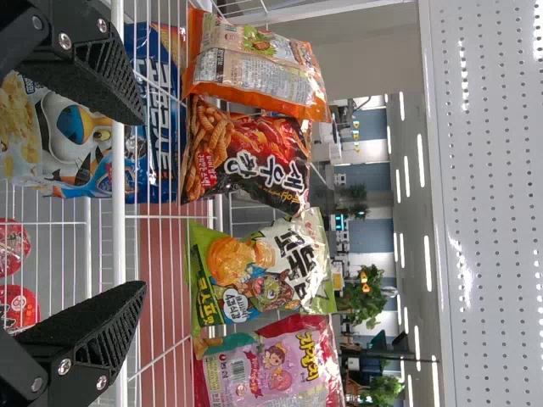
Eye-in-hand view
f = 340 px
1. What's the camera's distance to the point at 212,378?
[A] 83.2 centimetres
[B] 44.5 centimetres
[B] 44.5 centimetres
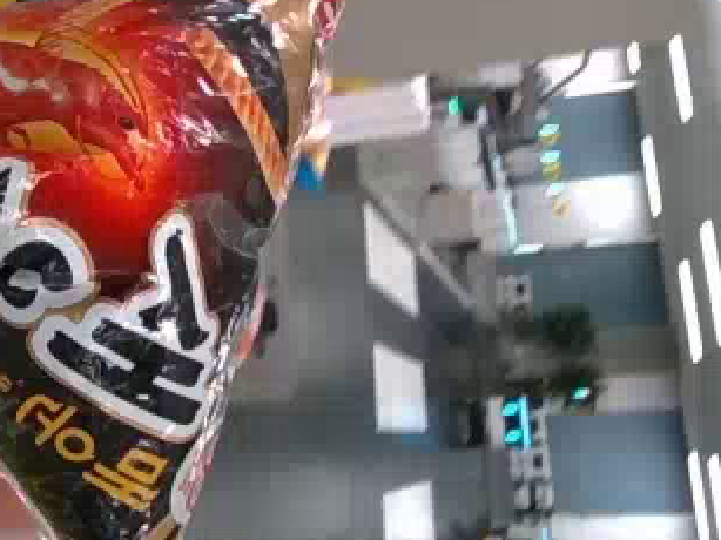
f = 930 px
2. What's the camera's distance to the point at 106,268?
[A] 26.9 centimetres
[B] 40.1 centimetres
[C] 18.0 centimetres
[C] 18.0 centimetres
